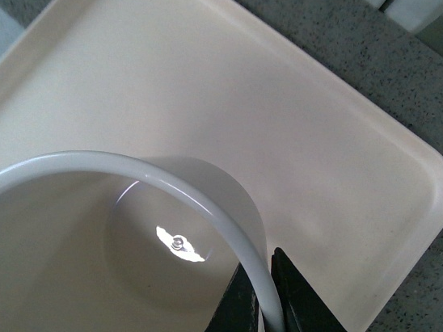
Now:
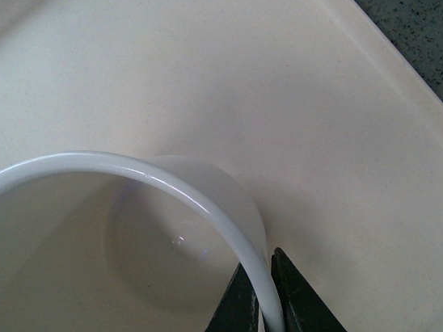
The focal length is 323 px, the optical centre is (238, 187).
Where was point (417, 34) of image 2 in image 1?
[320, 38]
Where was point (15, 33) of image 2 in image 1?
[17, 97]
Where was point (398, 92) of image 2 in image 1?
[316, 83]
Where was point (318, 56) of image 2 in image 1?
[249, 69]
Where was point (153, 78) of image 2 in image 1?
[128, 110]
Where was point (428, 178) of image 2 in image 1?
[352, 143]
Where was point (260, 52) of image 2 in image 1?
[206, 75]
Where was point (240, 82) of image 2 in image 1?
[195, 100]
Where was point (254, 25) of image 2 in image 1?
[197, 56]
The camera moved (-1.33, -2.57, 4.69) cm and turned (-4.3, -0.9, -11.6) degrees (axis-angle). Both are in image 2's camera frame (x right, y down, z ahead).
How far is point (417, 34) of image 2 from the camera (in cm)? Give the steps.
Same point in image 1: (320, 38)
Lens distortion: small
Without the rotation = (320, 38) rotated by (4.3, 0.9, 11.6) degrees = (361, 28)
Disparity in x = 361 − 417 = -56 px
Pixels from centre = 361 − 238 = 123 px
Depth = (focal length × move right − pixels from centre × move ahead) / disparity = (323 × (-1.33) − 123 × 4.69) / (-56) = (-429.59 − 576.87) / (-56) = -1006.46 / (-56) = 18.0 cm
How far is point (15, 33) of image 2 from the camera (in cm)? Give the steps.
Same point in image 1: (17, 97)
Lens distortion: small
Without the rotation = (17, 97) rotated by (4.3, 0.9, 11.6) degrees = (43, 28)
Disparity in x = 43 − 15 = 28 px
Pixels from centre = 43 − 238 = -195 px
Depth = (focal length × move right − pixels from centre × move ahead) / disparity = (323 × (-1.33) − (-195) × 4.69) / 28 = (-429.59 − (-914.55)) / 28 = 484.96 / 28 = 17.3 cm
